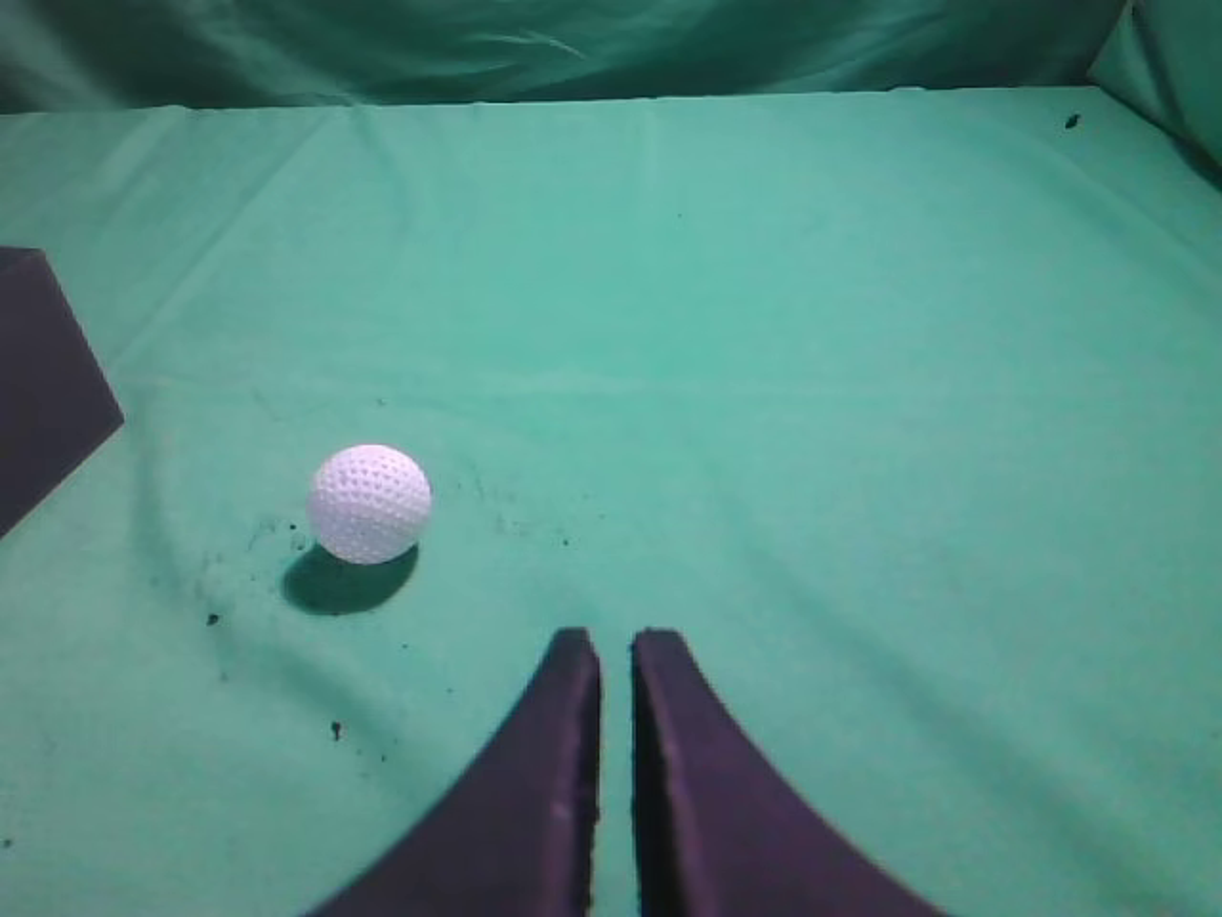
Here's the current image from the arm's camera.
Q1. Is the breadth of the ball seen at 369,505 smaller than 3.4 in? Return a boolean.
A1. true

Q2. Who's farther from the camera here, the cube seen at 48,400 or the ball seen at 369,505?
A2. The cube is further.

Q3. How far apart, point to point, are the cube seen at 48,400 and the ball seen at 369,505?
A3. I'd say 15 cm.

